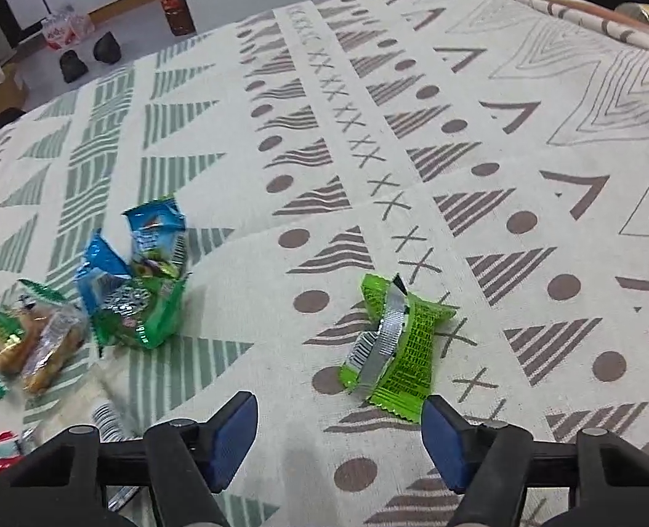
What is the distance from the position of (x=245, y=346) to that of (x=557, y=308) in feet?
0.511

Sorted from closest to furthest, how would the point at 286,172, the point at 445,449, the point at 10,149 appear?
1. the point at 445,449
2. the point at 286,172
3. the point at 10,149

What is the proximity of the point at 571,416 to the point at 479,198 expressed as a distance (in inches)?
5.32

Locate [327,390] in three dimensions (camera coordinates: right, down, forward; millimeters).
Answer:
(1, 57, 203)

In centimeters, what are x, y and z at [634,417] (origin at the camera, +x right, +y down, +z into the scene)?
(13.3, 6.4, 15.6)

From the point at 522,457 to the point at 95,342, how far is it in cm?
24.8

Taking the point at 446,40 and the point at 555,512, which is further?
the point at 446,40

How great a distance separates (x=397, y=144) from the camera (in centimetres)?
29.7

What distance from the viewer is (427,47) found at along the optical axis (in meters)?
0.362

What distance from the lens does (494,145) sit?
0.907ft

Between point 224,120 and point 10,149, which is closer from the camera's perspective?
point 224,120

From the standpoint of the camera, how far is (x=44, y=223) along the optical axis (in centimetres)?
34.4

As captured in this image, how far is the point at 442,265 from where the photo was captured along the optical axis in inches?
9.20

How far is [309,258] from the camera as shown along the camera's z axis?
10.06 inches

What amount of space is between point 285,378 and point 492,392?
0.095m

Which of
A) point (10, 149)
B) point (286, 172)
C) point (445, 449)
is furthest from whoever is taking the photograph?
point (10, 149)

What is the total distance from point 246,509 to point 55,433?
0.338 ft

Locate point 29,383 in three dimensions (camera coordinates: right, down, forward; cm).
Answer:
(-17.5, 6.8, 22.5)

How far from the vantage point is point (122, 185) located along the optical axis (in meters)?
0.343

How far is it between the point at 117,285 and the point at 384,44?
0.304 metres

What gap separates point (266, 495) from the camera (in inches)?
6.92

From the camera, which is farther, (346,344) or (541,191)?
(541,191)

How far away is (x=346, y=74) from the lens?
1.195 feet
